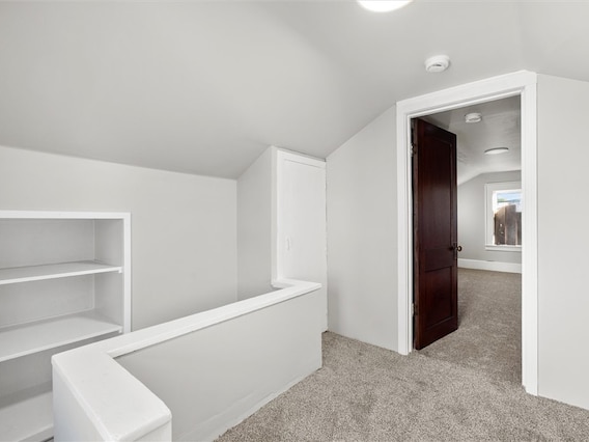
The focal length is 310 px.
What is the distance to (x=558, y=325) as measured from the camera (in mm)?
1934

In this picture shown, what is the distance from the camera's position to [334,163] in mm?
3137

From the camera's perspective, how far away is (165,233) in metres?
2.45

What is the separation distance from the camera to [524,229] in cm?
206

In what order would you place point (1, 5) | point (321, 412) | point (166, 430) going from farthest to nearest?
point (321, 412) > point (1, 5) > point (166, 430)

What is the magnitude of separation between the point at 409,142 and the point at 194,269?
2.13m

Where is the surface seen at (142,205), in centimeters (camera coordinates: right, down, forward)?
(-110, -11, 232)

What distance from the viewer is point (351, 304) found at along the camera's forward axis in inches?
119

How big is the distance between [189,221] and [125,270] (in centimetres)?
64

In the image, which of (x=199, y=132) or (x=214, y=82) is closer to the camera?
(x=214, y=82)

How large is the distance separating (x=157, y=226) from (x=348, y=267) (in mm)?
1744

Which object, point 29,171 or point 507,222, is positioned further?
point 507,222

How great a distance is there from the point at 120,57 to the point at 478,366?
3.13 meters

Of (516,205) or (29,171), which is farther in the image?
(516,205)

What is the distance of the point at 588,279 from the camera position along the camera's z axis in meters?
1.83

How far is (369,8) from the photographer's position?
4.62 ft

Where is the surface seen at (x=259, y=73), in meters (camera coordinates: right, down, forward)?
(-0.21, -0.90, 1.92)

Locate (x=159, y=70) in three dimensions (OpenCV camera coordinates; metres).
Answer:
(-0.71, -0.79, 1.67)

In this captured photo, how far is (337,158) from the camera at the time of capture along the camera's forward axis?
10.2 feet

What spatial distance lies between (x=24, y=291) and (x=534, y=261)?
10.6ft

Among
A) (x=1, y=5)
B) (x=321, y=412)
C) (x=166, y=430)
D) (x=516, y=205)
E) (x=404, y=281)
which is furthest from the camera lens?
(x=516, y=205)

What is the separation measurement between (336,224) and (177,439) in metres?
2.15

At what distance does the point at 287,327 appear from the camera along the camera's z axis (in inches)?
83.9
